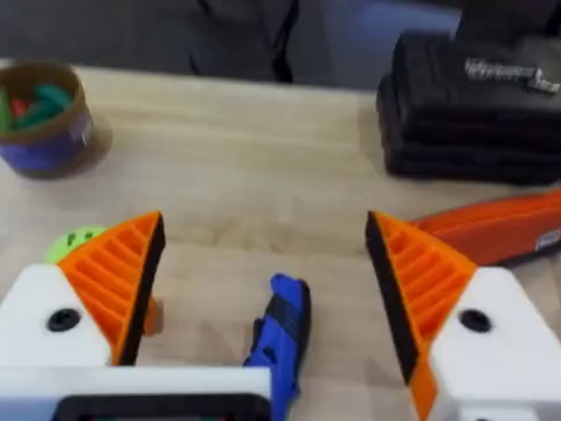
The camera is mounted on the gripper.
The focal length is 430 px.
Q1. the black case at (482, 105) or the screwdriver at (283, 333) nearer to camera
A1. the screwdriver

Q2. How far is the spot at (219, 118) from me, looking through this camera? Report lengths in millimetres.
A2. 634 mm

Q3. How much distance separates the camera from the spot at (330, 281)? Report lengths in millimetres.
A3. 488 mm

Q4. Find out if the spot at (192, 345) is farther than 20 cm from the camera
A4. yes

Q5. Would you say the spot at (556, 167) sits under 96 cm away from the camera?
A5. yes

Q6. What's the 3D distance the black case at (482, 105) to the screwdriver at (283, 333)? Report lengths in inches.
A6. 13.3 in

